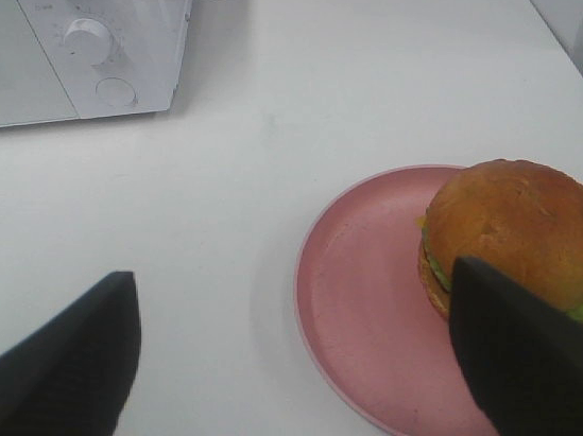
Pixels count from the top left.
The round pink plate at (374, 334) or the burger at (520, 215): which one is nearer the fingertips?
The burger.
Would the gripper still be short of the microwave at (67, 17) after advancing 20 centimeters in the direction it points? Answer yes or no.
Yes.
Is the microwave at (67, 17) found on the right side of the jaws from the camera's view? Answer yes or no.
No.
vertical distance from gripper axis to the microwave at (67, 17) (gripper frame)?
3.1 centimeters up.
